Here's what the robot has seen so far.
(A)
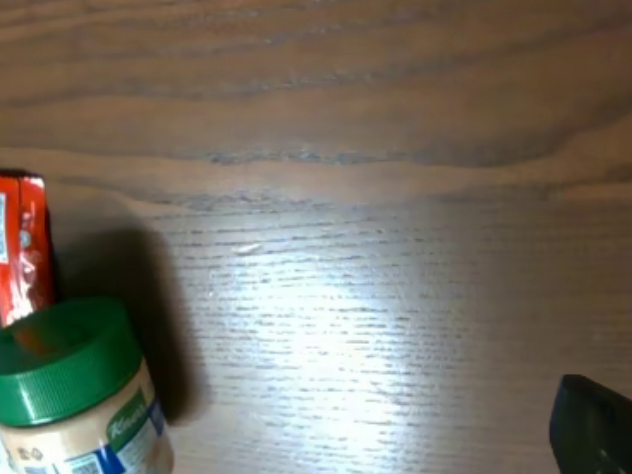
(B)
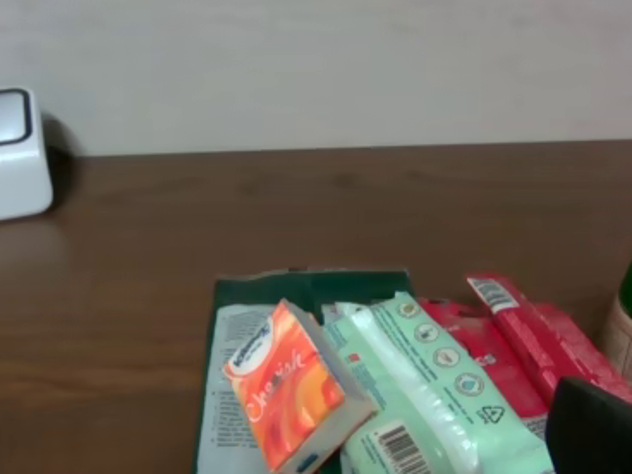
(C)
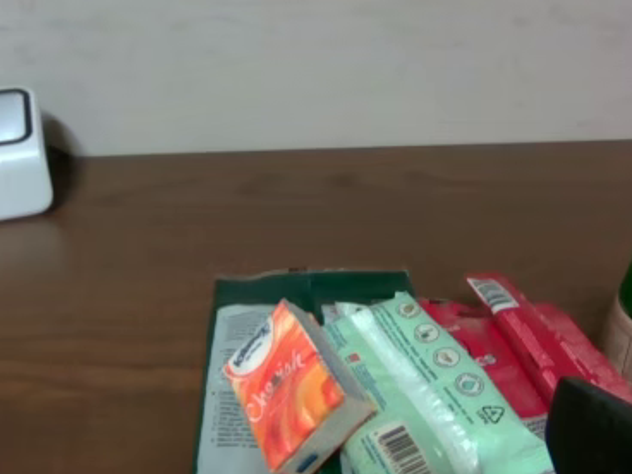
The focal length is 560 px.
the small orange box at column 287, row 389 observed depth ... 26 centimeters
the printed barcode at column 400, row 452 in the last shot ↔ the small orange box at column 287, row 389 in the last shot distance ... 6 centimeters
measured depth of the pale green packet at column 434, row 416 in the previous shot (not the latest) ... 26 centimeters
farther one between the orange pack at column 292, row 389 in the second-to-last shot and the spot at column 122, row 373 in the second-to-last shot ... the spot at column 122, row 373 in the second-to-last shot
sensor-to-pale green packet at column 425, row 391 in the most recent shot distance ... 27 centimeters
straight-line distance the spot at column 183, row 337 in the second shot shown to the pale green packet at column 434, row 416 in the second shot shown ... 17 centimeters
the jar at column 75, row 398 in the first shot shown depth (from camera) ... 21 centimeters
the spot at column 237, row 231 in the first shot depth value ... 23 centimeters
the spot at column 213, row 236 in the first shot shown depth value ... 23 centimeters
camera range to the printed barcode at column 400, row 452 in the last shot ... 25 centimeters
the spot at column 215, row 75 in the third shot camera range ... 56 centimeters
